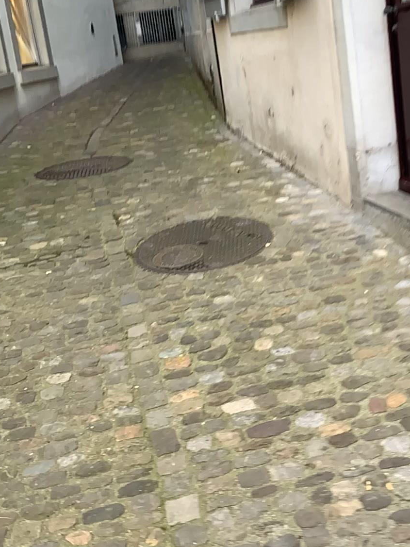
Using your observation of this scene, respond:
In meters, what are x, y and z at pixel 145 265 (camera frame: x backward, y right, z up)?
(-3.72, -0.28, 0.04)

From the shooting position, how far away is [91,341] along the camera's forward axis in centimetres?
309

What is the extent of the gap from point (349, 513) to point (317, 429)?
38cm

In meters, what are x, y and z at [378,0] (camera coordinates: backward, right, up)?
(-3.63, 0.83, 1.31)

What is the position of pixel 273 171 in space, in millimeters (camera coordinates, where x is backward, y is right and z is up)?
(-4905, 435, 651)

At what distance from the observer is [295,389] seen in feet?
8.35

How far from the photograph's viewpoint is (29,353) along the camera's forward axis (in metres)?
3.09

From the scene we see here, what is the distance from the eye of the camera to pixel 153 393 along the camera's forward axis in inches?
105

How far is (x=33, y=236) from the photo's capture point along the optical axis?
4.38 m

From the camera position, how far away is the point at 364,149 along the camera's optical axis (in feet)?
12.7

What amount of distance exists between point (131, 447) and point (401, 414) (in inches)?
32.5

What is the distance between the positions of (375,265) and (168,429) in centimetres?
130

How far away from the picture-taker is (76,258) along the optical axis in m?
3.96

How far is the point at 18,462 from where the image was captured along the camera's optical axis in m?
2.44

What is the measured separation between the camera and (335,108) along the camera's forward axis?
397 centimetres
